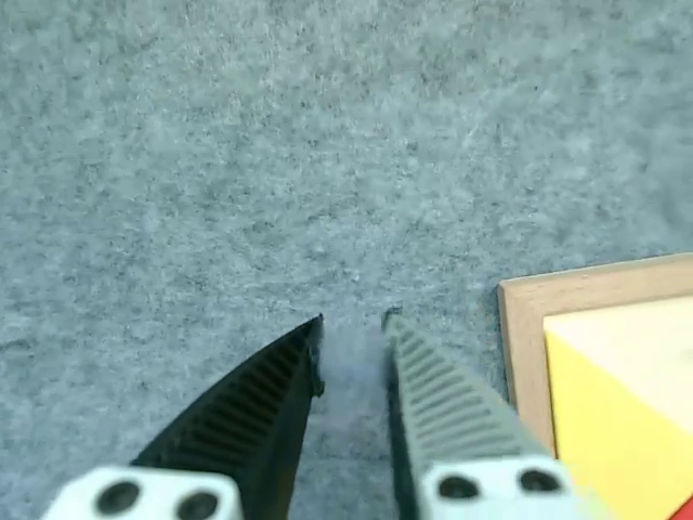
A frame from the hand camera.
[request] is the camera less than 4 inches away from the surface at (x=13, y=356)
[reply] No
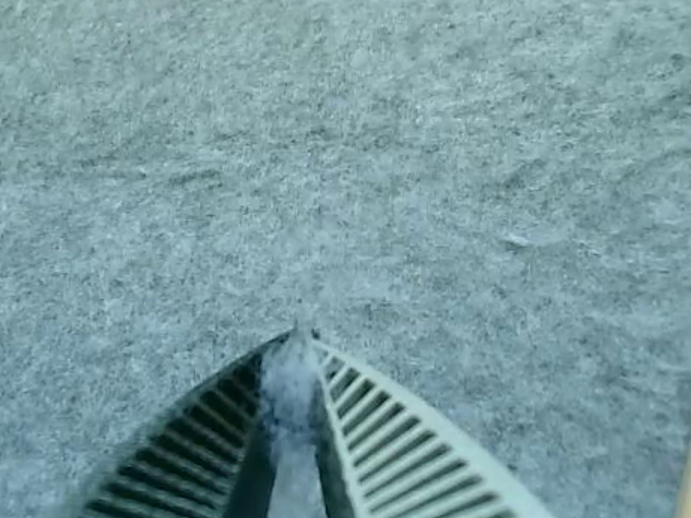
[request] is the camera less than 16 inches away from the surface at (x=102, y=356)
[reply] Yes
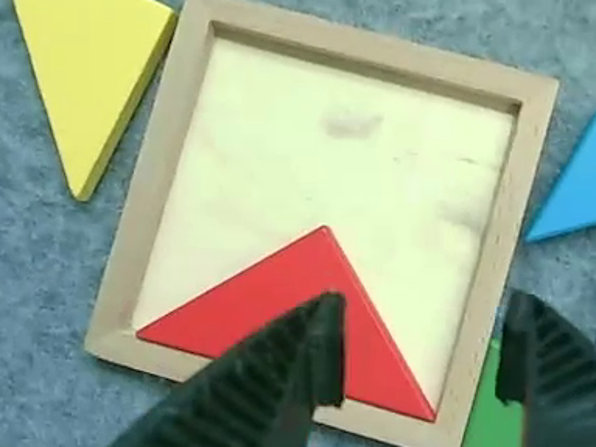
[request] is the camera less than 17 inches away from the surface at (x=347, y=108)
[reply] Yes
